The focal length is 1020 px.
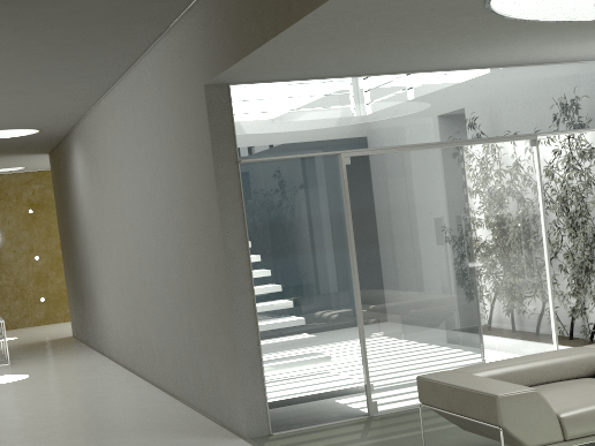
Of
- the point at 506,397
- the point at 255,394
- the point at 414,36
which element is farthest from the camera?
the point at 255,394

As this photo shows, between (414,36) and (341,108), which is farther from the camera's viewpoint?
(341,108)

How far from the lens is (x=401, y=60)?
7610 millimetres

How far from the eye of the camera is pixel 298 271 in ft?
26.0

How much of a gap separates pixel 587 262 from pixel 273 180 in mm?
3265

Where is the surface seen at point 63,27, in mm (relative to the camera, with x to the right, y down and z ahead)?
(-1796, -1504, 8049)

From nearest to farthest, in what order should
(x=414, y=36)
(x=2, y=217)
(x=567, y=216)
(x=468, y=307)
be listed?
(x=414, y=36)
(x=468, y=307)
(x=567, y=216)
(x=2, y=217)

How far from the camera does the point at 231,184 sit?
25.6 ft

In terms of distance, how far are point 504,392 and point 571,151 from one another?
15.3ft

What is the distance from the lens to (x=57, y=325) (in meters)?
21.5

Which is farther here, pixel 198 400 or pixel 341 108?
pixel 198 400

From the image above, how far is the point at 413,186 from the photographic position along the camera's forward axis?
8.24 meters

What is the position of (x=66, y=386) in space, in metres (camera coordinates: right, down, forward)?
(-2.70, 1.91, 11.92)

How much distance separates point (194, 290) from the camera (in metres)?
8.86

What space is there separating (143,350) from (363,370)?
168 inches

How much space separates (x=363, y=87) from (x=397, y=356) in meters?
2.17

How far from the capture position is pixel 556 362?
634 centimetres

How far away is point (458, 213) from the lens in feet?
27.4

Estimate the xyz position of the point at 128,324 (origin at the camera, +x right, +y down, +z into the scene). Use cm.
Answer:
(-205, 124, 1244)

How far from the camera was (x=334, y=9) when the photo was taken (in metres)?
5.48

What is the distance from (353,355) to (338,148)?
1643 mm

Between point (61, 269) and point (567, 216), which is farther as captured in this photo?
point (61, 269)

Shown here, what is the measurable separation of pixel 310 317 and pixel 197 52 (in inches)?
86.4
